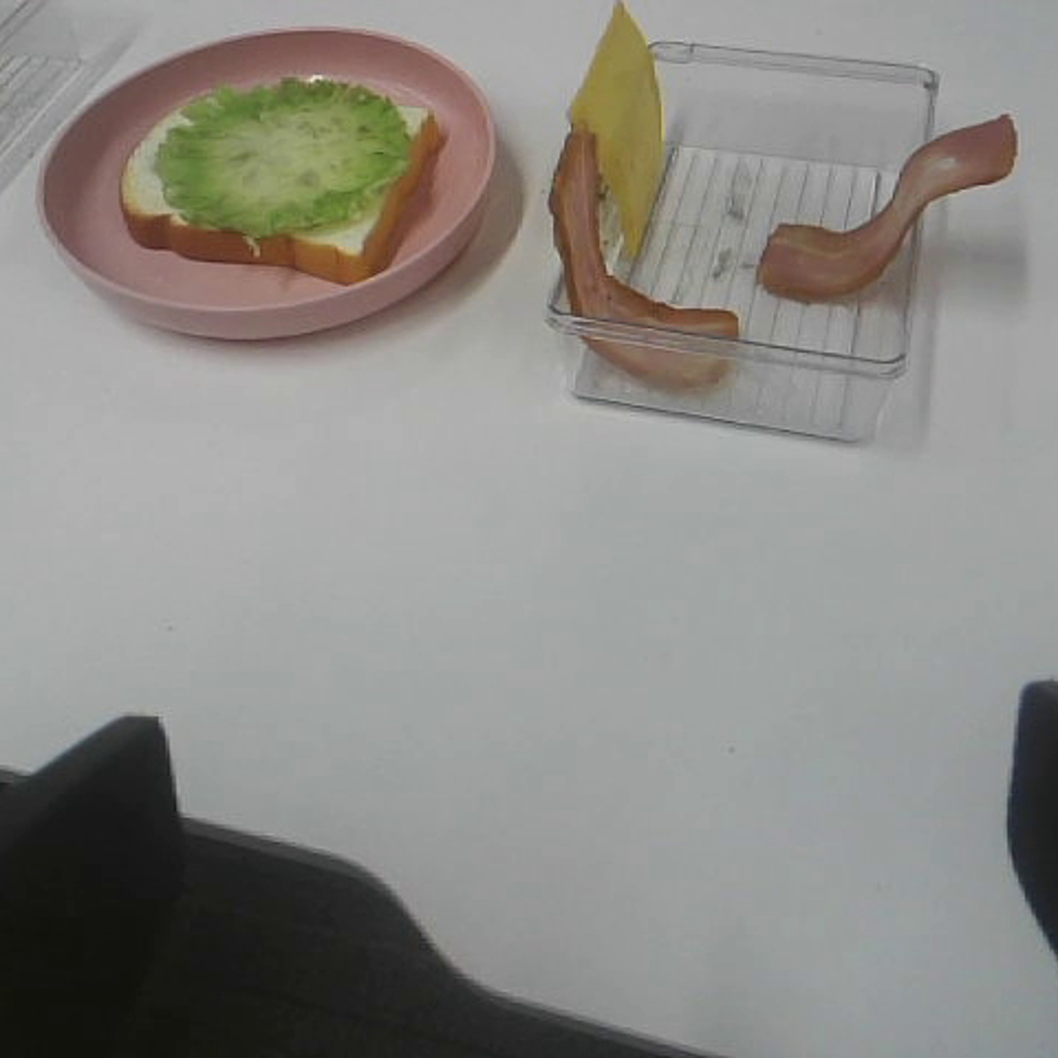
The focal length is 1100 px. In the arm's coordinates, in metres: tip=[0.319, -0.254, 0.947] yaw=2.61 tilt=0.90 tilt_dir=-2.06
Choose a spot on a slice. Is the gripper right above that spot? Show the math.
Slice: pixel (296, 175)
Where the gripper would land: (600, 1000)
Error right in the image ≈ -0.125 m
Error up in the image ≈ 0.327 m
Image right, in the arm's axes = (cos(yaw), sin(yaw)) = (cos(2.61), sin(2.61)) = (-0.862, 0.507)
Image up, in the arm's axes = (-sin(yaw), cos(yaw)) = (-0.507, -0.862)
Move = error right * image right + error up * image up = -0.125 * (-0.862, 0.507) + 0.327 * (-0.507, -0.862) = (-0.058, -0.345) m
Goal = tip + move = (0.319, -0.254) + (-0.058, -0.345) = (0.261, -0.599) m
Length of the move = sqrt((-0.058)^2 + (-0.345)^2) = 0.350 m
Lined up (within 0.02 m)? 0.350 >= 0.02, so no
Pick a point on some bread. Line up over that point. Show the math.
Bread: pixel (349, 252)
Where the gripper would land: (600, 1000)
Error right in the image ≈ -0.099 m
Error up in the image ≈ 0.286 m
Image right, in the arm's axes = (cos(yaw), sin(yaw)) = (cos(2.61), sin(2.61)) = (-0.862, 0.507)
Image up, in the arm's axes = (-sin(yaw), cos(yaw)) = (-0.507, -0.862)
Move = error right * image right + error up * image up = -0.099 * (-0.862, 0.507) + 0.286 * (-0.507, -0.862) = (-0.060, -0.297) m
Goal = tip + move = (0.319, -0.254) + (-0.060, -0.297) = (0.259, -0.551) m
Length of the move = sqrt((-0.060)^2 + (-0.297)^2) = 0.303 m
Already lined up (within 0.02 m)? 0.303 >= 0.02, so no
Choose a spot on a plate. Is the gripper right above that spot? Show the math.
Plate: pixel (168, 292)
Where the gripper would land: (600, 1000)
Error right in the image ≈ -0.180 m
Error up in the image ≈ 0.283 m
Image right, in the arm's axes = (cos(yaw), sin(yaw)) = (cos(2.61), sin(2.61)) = (-0.862, 0.507)
Image up, in the arm's axes = (-sin(yaw), cos(yaw)) = (-0.507, -0.862)
Move = error right * image right + error up * image up = -0.180 * (-0.862, 0.507) + 0.283 * (-0.507, -0.862) = (0.012, -0.335) m
Goal = tip + move = (0.319, -0.254) + (0.012, -0.335) = (0.331, -0.589) m
Length of the move = sqrt(0.012^2 + (-0.335)^2) = 0.335 m
Lined up (within 0.02 m)? 0.335 >= 0.02, so no
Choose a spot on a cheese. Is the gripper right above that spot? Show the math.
Cheese: pixel (618, 98)
Where the gripper would land: (600, 1000)
Error right in the image ≈ 0.015 m
Error up in the image ≈ 0.332 m
Image right, in the arm's axes = (cos(yaw), sin(yaw)) = (cos(2.61), sin(2.61)) = (-0.862, 0.507)
Image up, in the arm's axes = (-sin(yaw), cos(yaw)) = (-0.507, -0.862)
Move = error right * image right + error up * image up = 0.015 * (-0.862, 0.507) + 0.332 * (-0.507, -0.862) = (-0.181, -0.279) m
Goal = tip + move = (0.319, -0.254) + (-0.181, -0.279) = (0.138, -0.533) m
Length of the move = sqrt((-0.181)^2 + (-0.279)^2) = 0.333 m
Lined up (within 0.02 m)? 0.333 >= 0.02, so no
